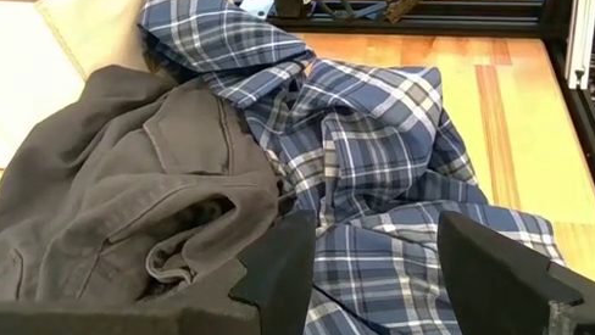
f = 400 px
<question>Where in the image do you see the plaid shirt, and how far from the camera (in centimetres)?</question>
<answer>(387,145), 24.9 cm</answer>
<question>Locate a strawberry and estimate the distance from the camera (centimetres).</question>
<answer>No strawberry in view, so I can't say.</answer>
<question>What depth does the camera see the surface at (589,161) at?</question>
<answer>37.9 cm.</answer>
